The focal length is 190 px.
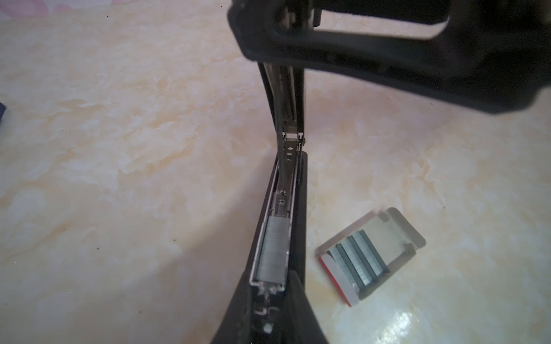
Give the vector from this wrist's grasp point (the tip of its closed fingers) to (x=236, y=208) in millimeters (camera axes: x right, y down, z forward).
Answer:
(-29, -18, 83)

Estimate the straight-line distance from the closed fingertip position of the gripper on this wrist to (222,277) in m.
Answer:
0.071

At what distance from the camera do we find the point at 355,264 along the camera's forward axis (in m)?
0.154

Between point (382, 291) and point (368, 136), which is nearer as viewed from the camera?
point (382, 291)

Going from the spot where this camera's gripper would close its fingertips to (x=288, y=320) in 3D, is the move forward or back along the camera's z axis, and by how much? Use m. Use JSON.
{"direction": "back", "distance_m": 0.028}

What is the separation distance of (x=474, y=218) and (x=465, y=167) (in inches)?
2.40

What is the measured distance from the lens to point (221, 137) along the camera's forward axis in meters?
0.215

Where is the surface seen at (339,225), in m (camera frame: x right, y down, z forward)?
(0.065, 0.047, 0.177)

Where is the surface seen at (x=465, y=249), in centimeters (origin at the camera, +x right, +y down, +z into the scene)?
(18.0, 6.7, 17.6)

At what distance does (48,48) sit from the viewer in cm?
26.7

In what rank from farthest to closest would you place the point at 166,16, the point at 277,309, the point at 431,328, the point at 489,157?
the point at 166,16, the point at 489,157, the point at 431,328, the point at 277,309

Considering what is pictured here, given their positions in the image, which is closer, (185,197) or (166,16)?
(185,197)

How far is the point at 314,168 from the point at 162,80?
222 mm

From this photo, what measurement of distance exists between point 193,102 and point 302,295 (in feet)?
0.755

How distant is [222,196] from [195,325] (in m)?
0.092

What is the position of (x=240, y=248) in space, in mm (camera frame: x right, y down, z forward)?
(-23, 60, 161)

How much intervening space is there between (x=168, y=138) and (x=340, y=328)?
223mm

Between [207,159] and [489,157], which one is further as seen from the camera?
[489,157]

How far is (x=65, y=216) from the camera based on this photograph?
0.162 metres

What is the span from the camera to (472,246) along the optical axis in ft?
0.585

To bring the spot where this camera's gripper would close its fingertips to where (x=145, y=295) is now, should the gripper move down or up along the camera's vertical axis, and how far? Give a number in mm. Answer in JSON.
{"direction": "down", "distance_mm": 34}

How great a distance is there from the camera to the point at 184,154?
200 millimetres

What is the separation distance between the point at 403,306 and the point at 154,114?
296 millimetres

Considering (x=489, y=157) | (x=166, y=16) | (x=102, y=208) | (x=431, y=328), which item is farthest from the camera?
(x=166, y=16)

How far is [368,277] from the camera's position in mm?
150

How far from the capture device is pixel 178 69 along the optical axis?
10.49 inches

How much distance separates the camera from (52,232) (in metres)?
0.155
